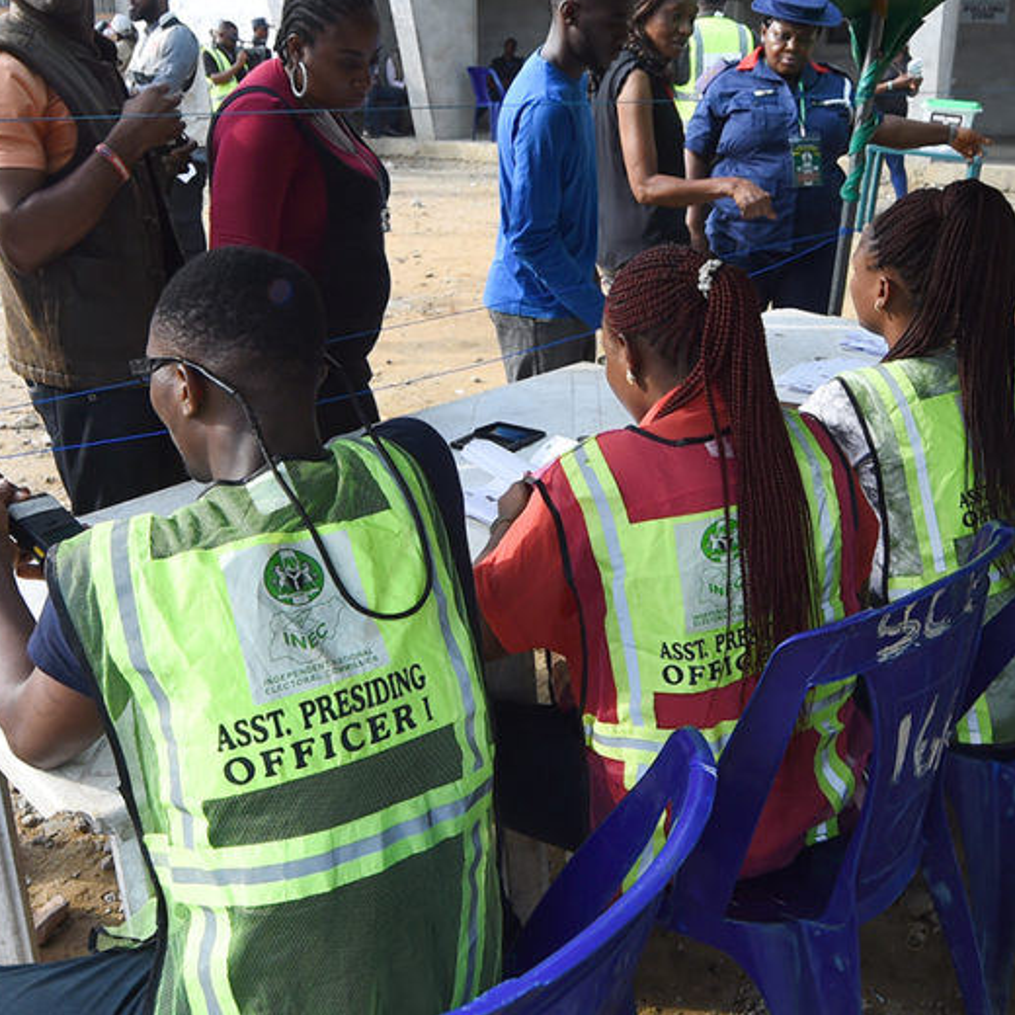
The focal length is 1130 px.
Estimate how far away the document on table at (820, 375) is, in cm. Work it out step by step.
Edges: (781, 401), (864, 355)
Physical span ≈ 23.7 cm
Span in pixels = √((864 - 781)² + (401 - 355)²) = 95 px
Depth = focal length × physical span / span in pixels = 1130 × 23.7 / 95 = 281.9 cm
